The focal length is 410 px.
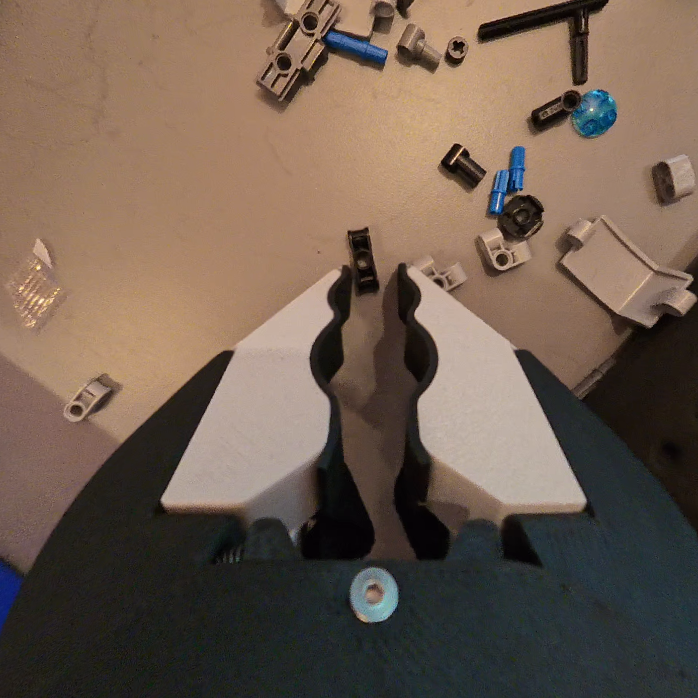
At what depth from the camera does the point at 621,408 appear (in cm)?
14.4

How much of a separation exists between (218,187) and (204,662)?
14.1 centimetres

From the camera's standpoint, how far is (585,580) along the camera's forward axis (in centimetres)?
5.5

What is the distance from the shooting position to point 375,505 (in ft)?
0.561

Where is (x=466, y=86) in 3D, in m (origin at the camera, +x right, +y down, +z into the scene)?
(0.044, -0.098, 0.138)

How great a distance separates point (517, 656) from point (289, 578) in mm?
27

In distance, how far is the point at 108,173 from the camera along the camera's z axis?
0.148 meters

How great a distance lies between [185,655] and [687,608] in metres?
0.061

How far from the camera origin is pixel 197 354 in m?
0.161

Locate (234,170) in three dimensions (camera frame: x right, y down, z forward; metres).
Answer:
(-0.042, -0.067, 0.147)

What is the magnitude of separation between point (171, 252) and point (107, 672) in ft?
0.437

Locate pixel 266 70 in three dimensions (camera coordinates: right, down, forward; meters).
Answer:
(-0.028, -0.096, 0.132)

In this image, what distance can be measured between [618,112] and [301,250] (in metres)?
0.131

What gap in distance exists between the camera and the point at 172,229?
15.2cm

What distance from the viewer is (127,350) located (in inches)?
6.35

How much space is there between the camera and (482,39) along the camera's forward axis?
13.4 cm

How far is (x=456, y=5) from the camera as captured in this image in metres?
0.132
